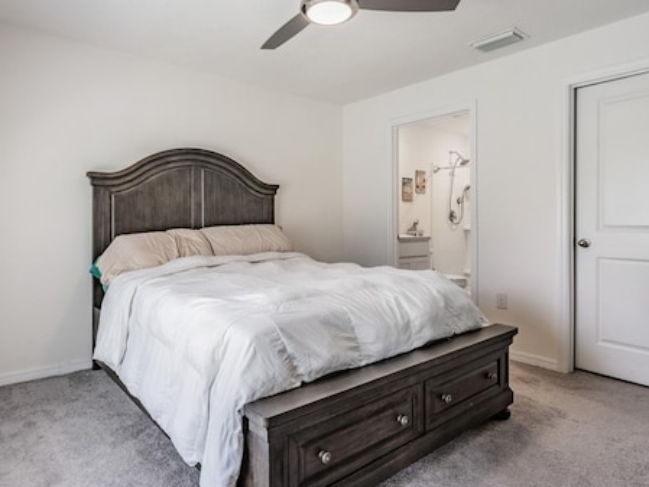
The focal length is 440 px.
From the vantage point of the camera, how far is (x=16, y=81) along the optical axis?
8.93ft

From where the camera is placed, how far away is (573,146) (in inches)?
124

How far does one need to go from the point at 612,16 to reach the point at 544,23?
38 centimetres

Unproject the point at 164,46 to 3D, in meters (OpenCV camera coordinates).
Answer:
(-1.18, -1.44, 3.08)

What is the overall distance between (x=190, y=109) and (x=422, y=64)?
195 centimetres

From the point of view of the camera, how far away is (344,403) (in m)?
1.61

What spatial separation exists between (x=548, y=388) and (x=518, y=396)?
0.93 ft

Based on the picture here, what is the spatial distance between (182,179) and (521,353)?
2.92 meters

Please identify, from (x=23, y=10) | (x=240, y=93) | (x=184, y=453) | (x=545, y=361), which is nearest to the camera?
(x=184, y=453)

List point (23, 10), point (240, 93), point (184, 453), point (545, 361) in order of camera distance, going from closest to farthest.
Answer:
1. point (184, 453)
2. point (23, 10)
3. point (545, 361)
4. point (240, 93)

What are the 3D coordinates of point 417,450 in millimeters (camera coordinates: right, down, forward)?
(383, 869, 1922)

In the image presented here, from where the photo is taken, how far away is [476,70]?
3598 mm

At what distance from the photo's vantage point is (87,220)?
9.98 ft

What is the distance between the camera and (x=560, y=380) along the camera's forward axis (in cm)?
303

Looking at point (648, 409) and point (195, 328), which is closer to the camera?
point (195, 328)

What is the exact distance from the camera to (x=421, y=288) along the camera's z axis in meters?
2.24

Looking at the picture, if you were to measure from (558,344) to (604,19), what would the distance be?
2.15m

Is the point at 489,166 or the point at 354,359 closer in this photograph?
the point at 354,359

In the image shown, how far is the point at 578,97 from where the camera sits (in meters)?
3.15

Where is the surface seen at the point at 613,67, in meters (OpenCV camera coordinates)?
(1.85, -1.14, 2.92)

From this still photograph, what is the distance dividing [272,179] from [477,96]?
193 centimetres

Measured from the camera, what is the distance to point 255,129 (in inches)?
159

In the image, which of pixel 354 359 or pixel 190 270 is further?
pixel 190 270
